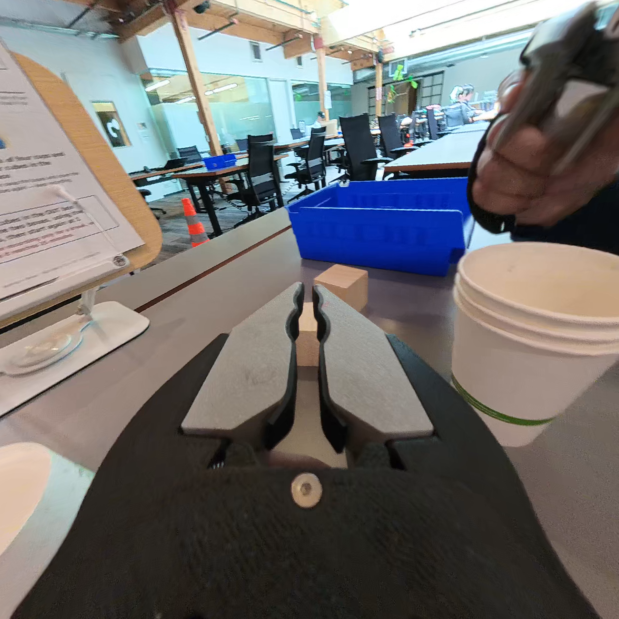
For my depth test, please say which of the stand at pixel column 50, row 187 and the white paper cup at pixel column 535, row 335 is the farther object.

the stand

For the log: distance between the blue bin at pixel column 378, row 224 and the stand at pixel column 50, row 187 in inches? Roughly is fine. Say it as you would aloud.

sixteen inches

Under 100 inches from the camera, the spot at pixel column 410, row 133?

no

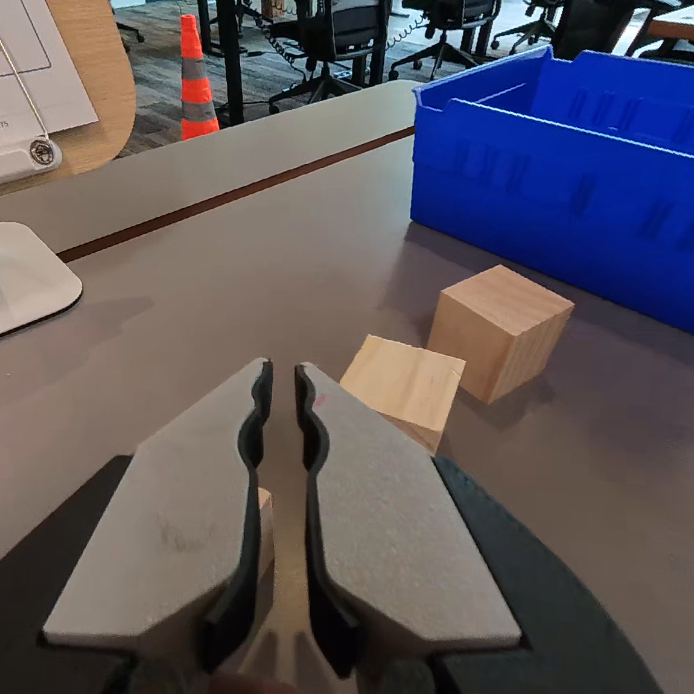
For my depth test, please say which of the spot at pixel column 674, row 494 and the grey table at pixel column 208, row 270 is the farther object.

the grey table at pixel column 208, row 270

For the log: distance between the spot at pixel column 153, row 484 and the grey table at pixel column 208, row 270 in inches? Roughly is fine. Say it as you would aloud.

thirteen inches

Under 20 inches from the camera, the spot at pixel column 204, row 310?

yes

